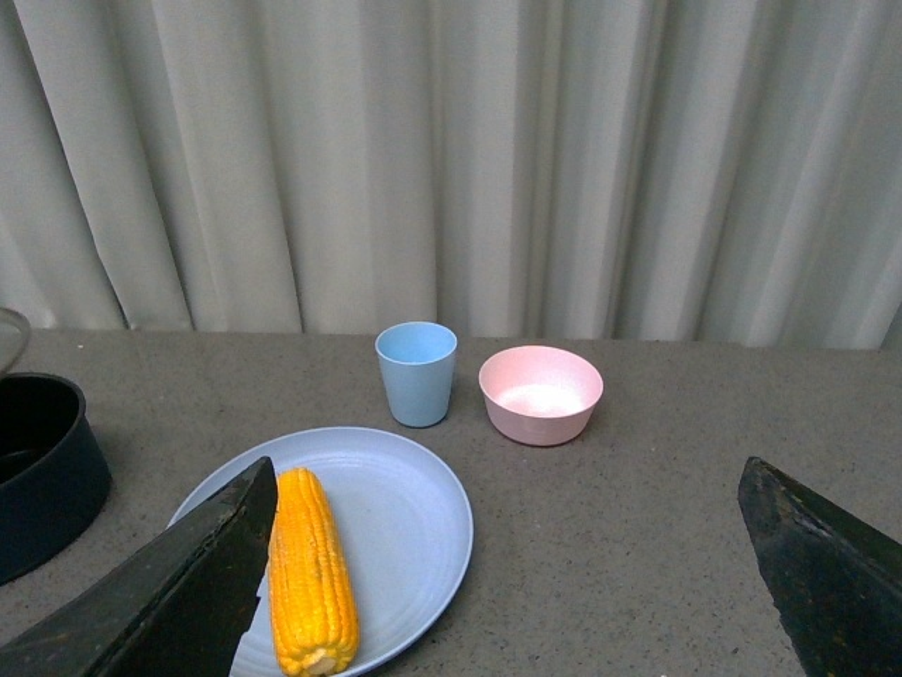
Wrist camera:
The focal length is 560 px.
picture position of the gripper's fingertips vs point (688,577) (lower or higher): higher
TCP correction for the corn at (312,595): 0.09 metres to the left; 0.23 metres down
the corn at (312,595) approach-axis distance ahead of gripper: 0.14 metres
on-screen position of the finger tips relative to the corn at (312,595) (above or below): above
